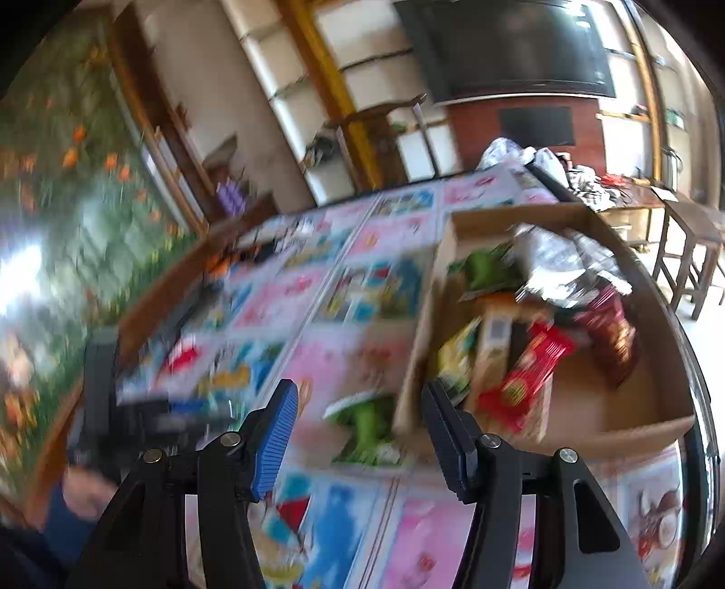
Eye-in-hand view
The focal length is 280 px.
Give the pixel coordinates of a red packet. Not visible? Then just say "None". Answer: [525, 379]
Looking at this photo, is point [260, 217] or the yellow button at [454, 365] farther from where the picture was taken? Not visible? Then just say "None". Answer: None
